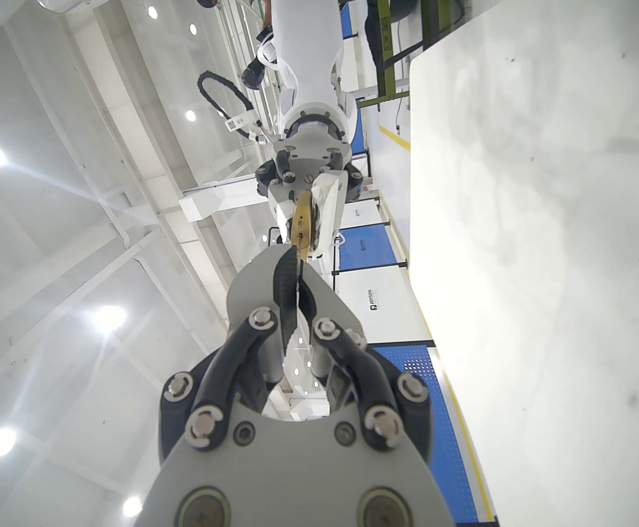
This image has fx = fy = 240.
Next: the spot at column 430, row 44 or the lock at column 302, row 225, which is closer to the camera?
The lock at column 302, row 225 sits closer.
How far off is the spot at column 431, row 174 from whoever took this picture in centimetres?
Depth: 47.3 cm.
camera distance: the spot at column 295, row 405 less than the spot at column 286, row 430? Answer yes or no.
no
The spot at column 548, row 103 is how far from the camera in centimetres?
The depth is 17.2 cm.
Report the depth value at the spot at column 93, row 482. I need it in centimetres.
I'd say 211.6 cm.
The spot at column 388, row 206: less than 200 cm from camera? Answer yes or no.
no
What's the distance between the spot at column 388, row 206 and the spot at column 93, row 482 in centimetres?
That's roughly 555.7 cm.
